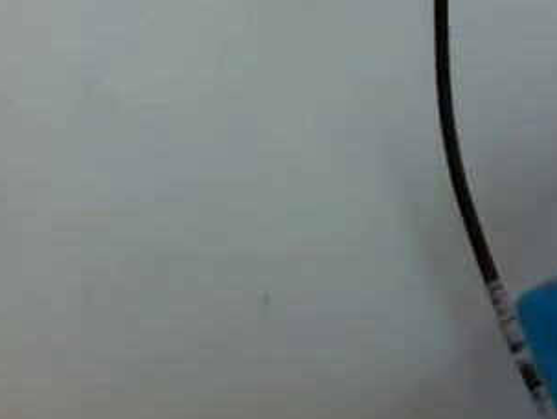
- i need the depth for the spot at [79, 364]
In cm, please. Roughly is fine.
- approx. 14 cm
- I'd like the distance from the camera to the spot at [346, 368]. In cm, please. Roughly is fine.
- approx. 15 cm
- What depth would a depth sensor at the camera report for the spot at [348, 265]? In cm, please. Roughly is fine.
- approx. 15 cm
